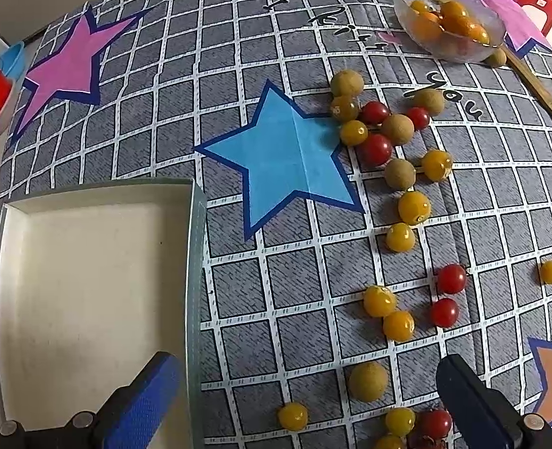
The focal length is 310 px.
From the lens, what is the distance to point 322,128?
239mm

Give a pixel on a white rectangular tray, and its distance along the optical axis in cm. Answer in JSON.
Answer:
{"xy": [69, 284], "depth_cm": 21.8}

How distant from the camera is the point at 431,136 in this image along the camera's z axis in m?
0.23

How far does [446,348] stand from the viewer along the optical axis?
0.19 meters

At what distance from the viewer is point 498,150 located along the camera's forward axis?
227 millimetres

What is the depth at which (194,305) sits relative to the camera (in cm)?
19.2

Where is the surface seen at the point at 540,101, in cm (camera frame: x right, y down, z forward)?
(30.1, -16.2, 24.1)

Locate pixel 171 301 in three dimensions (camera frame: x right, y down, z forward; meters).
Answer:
(-0.076, 0.053, 0.209)

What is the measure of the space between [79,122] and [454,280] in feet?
1.22

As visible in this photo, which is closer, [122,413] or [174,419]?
[122,413]

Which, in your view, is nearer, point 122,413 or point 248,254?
point 122,413

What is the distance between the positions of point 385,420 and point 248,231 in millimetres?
171

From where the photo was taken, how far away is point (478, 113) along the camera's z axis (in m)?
0.24

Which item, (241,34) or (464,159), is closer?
(464,159)

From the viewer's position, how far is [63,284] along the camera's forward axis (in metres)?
0.22

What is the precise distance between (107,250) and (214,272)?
9.5cm

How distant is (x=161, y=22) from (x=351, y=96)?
0.25 meters

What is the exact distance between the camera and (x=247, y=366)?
196 mm

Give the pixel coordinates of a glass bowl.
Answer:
(478, 52)
